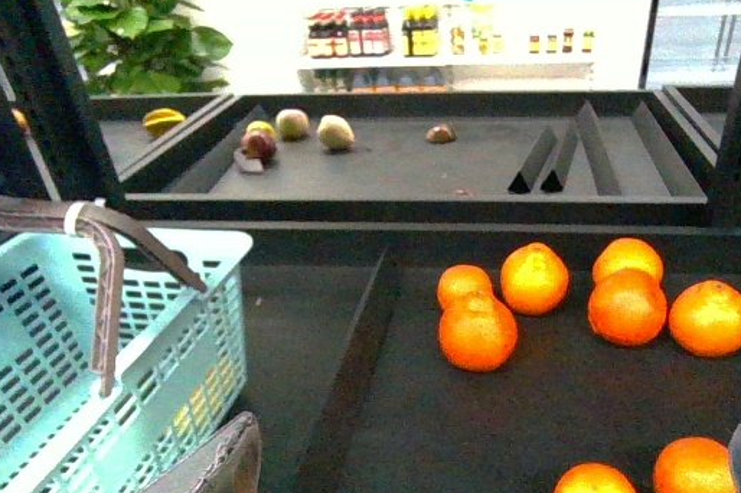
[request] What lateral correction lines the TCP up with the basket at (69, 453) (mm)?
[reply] Left: 258 mm.
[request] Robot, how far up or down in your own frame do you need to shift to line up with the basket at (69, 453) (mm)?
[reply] Down: 200 mm.
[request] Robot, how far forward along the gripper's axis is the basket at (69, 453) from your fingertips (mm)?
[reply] 200 mm.
